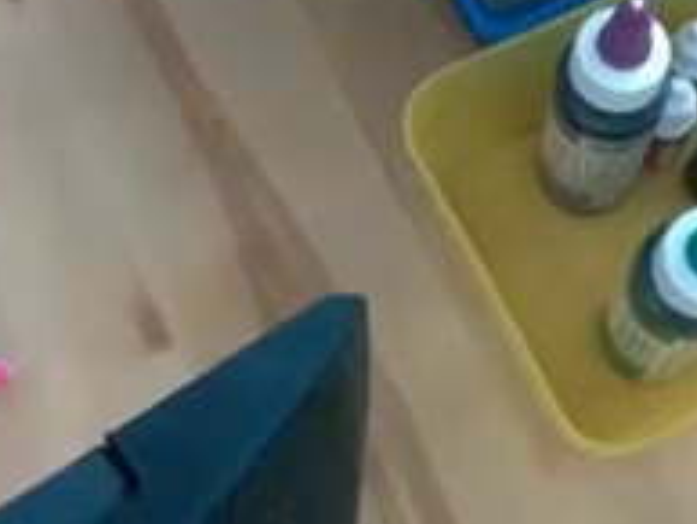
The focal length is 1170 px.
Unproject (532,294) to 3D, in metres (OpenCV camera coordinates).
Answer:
(0.064, 0.011, 0.403)

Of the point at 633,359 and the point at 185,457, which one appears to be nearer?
the point at 185,457

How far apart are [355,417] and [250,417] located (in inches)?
0.73

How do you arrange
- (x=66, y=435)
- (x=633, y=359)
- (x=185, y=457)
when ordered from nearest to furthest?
(x=185, y=457), (x=633, y=359), (x=66, y=435)

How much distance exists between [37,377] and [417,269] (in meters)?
0.129

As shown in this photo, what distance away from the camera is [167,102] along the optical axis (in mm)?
431

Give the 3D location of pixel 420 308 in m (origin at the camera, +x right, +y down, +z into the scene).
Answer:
(0.026, 0.016, 0.404)

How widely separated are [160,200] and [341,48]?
3.33 inches

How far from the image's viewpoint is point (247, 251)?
0.414 meters

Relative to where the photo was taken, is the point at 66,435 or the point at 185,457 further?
the point at 66,435

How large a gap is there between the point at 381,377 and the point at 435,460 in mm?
33

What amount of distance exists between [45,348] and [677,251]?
21.5cm

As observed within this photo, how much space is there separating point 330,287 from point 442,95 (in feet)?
0.273

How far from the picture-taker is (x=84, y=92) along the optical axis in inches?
17.12

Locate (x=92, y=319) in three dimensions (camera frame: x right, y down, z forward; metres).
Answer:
(-0.083, 0.018, 0.411)

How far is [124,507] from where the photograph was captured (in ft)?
0.232

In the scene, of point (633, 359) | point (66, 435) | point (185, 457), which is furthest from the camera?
point (66, 435)

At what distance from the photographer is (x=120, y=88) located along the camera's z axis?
0.435 meters

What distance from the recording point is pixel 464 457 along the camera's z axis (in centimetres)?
38.9

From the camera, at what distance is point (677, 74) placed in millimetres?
383

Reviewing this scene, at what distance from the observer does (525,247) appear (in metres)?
0.407

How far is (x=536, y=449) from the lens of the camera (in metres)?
0.388
